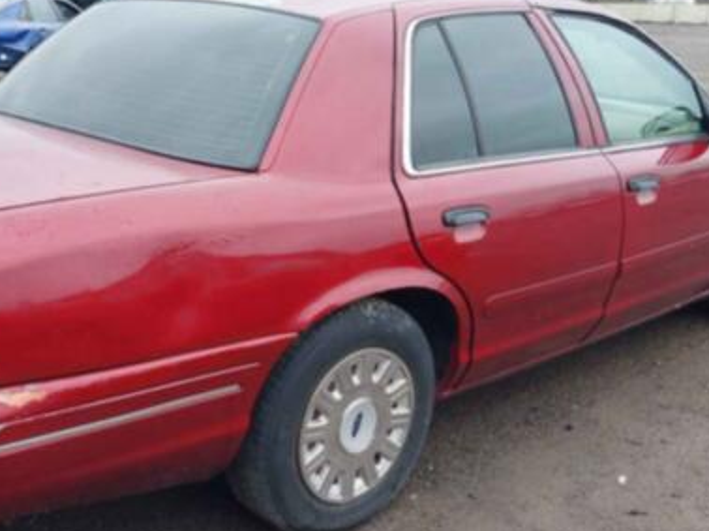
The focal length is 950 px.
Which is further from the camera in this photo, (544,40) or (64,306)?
(544,40)

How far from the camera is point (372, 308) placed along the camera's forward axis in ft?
9.28

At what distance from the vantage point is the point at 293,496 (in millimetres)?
2750

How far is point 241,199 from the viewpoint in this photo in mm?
2479

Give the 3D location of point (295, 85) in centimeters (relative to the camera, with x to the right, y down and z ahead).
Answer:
(-17, -52, 274)

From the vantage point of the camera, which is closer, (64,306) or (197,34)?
(64,306)

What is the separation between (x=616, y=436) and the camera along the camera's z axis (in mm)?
3774

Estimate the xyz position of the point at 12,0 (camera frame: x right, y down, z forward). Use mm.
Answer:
(-4776, -3699, 12916)

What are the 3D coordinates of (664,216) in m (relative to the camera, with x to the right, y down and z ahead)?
(1.22, -0.19, 3.88)

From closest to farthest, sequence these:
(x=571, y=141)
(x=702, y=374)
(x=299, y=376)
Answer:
1. (x=299, y=376)
2. (x=571, y=141)
3. (x=702, y=374)

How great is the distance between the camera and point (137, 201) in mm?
2324

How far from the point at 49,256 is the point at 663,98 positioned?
2955 millimetres

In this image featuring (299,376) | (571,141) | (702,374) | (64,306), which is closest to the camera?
(64,306)

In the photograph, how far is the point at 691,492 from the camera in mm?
3391

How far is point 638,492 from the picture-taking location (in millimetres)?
3365

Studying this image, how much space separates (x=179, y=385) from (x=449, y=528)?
115cm

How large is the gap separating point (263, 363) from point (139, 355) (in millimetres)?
390

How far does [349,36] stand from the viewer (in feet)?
9.51

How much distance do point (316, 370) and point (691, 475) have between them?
1.62m

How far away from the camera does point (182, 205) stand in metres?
2.38

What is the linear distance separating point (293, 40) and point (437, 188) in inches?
24.9

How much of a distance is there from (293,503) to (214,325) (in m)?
0.67

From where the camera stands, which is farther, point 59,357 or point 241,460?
point 241,460
